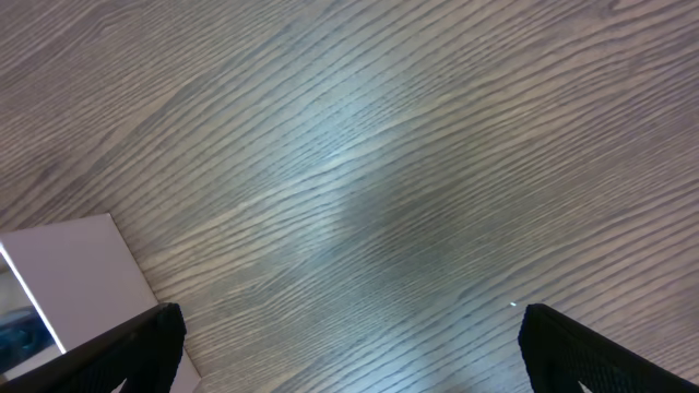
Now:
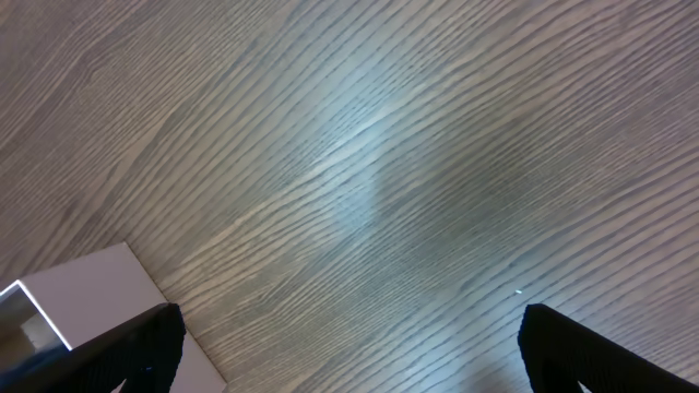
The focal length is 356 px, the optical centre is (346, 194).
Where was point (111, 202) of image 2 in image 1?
[101, 168]
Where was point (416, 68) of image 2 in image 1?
[445, 78]
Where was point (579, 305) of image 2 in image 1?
hidden
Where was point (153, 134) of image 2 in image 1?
[162, 103]
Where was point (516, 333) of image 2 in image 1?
[505, 344]
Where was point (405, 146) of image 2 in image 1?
[424, 151]
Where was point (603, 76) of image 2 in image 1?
[610, 112]
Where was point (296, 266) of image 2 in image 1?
[297, 259]
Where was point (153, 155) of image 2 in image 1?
[158, 124]
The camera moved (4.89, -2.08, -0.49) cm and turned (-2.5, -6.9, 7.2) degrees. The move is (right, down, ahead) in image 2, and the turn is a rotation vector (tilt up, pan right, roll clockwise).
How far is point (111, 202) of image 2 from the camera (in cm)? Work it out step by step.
Match in image 1: (101, 168)
Lens distortion: small
With the camera's turn undone = (101, 168) rotated by (2.5, 6.9, -7.2) degrees = (157, 181)
Disparity in x = 157 − 111 = 46 px
Pixels from centre = 157 − 346 = -189 px
Depth = (focal length × move right − pixels from centre × move ahead) / disparity = (356 × 4.89 − (-189) × (-0.49)) / 46 = (1740.84 − 92.61) / 46 = 1648.23 / 46 = 35.8 cm
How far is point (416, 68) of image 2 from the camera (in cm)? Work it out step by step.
Match in image 1: (445, 78)
Lens distortion: small
With the camera's turn undone = (445, 78) rotated by (2.5, 6.9, -7.2) degrees = (477, 40)
Disparity in x = 477 − 416 = 61 px
Pixels from centre = 477 − 346 = 131 px
Depth = (focal length × move right − pixels from centre × move ahead) / disparity = (356 × 4.89 − 131 × (-0.49)) / 61 = (1740.84 − (-64.19)) / 61 = 1805.03 / 61 = 29.6 cm
